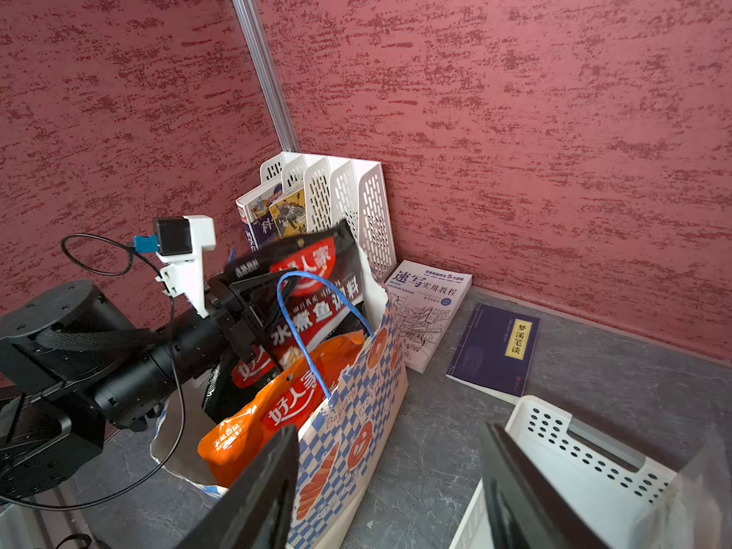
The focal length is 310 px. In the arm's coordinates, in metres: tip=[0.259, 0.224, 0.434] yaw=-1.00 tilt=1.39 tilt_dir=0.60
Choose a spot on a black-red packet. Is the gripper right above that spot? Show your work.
Black-red packet: at (325, 310)
Going straight down, the gripper lands: below the image
Offset right in the image: about -0.107 m
Offset up in the image: about 0.240 m
Image right, in the arm's axes = (cos(yaw), sin(yaw)) = (cos(-1.00), sin(-1.00)) = (0.540, -0.841)
Image up, in the arm's axes = (-sin(yaw), cos(yaw)) = (0.841, 0.540)
Move = offset right * image right + offset up * image up = -0.107 * (0.540, -0.841) + 0.240 * (0.841, 0.540) = (0.144, 0.220) m
New position = tip + move = (0.259, 0.224) + (0.144, 0.220) = (0.403, 0.444) m
Length of the move = sqrt(0.144^2 + 0.220^2) = 0.263 m
Lined up (within 0.02 m)? 0.263 >= 0.02, so no
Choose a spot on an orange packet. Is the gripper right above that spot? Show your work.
Orange packet: at (274, 408)
Going straight down, the gripper lands: below the image
Offset right in the image: about -0.135 m
Offset up in the image: about 0.117 m
Image right, in the arm's axes = (cos(yaw), sin(yaw)) = (cos(-1.00), sin(-1.00)) = (0.540, -0.841)
Image up, in the arm's axes = (-sin(yaw), cos(yaw)) = (0.841, 0.540)
Move = offset right * image right + offset up * image up = -0.135 * (0.540, -0.841) + 0.117 * (0.841, 0.540) = (0.025, 0.177) m
New position = tip + move = (0.259, 0.224) + (0.025, 0.177) = (0.284, 0.401) m
Length of the move = sqrt(0.025^2 + 0.177^2) = 0.179 m
Lined up (within 0.02 m)? 0.179 >= 0.02, so no
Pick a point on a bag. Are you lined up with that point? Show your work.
Bag: at (354, 428)
Going straight down, the gripper lands: below the image
Offset right in the image: about -0.077 m
Offset up in the image: about 0.134 m
Image right, in the arm's axes = (cos(yaw), sin(yaw)) = (cos(-1.00), sin(-1.00)) = (0.540, -0.841)
Image up, in the arm's axes = (-sin(yaw), cos(yaw)) = (0.841, 0.540)
Move = offset right * image right + offset up * image up = -0.077 * (0.540, -0.841) + 0.134 * (0.841, 0.540) = (0.071, 0.137) m
New position = tip + move = (0.259, 0.224) + (0.071, 0.137) = (0.330, 0.361) m
Length of the move = sqrt(0.071^2 + 0.137^2) = 0.154 m
Lined up (within 0.02 m)? 0.154 >= 0.02, so no
